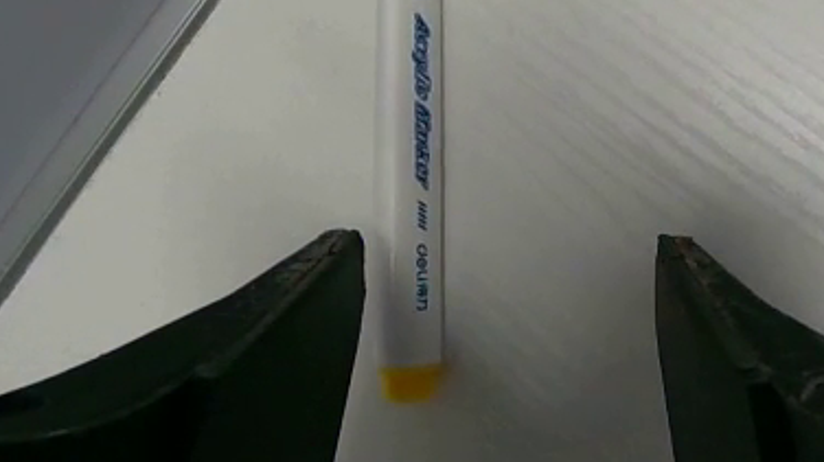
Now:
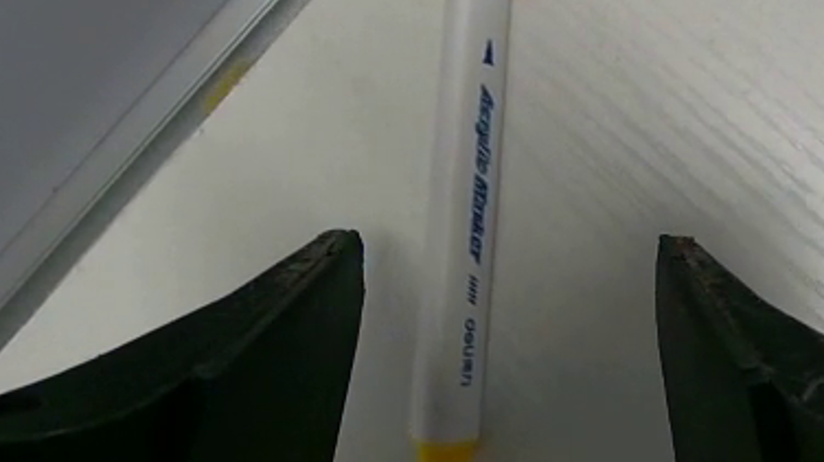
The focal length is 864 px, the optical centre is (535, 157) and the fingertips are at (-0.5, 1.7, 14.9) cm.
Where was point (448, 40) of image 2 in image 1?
out of view
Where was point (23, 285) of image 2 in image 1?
[10, 268]
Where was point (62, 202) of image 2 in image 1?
[44, 182]
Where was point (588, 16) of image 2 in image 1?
out of view
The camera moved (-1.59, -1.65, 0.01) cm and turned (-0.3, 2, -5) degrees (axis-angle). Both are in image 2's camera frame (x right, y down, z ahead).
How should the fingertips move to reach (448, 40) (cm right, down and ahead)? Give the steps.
Same point in image 1: out of view, so can't triangulate
Estimated depth: about 17.0 cm
Right of the camera = (x - centre x) * depth / focal length = (448 - 535) * 17.0 / 864 = -1.7 cm
Down from the camera = (y - centre y) * depth / focal length = (40 - 157) * 17.0 / 864 = -2.3 cm
Offset = (right, down, depth) - fingertips = (-1.7, -2.3, 17.0) - (-0.5, 1.7, 14.9) = (-1.2, -4.0, 2.1) cm
Between the fingers? no
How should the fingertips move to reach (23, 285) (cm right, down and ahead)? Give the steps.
Same point in image 1: (10, 268)
Lens distortion: small
Without the rotation = (10, 268) rotated by (0.3, -2, 5) degrees = (-40, 217)
Disparity in y = 217 - 285 = -68 px
Pixels from centre = 217 - 157 = 60 px
Depth = (focal length * move down - pixels from centre * move ahead) / disparity = (864 * (-1.65) - 60 * 0.01) / (-68) = (-1425.6 - 0.6) / (-68) = -1426.2 / (-68) = 21.0 cm
Right of the camera: about -12.6 cm
Down from the camera: about 3.2 cm
Offset = (right, down, depth) - fingertips = (-12.6, 3.2, 21.0) - (-0.5, 1.7, 14.9) = (-12.1, 1.5, 6.1) cm
Between the fingers? no
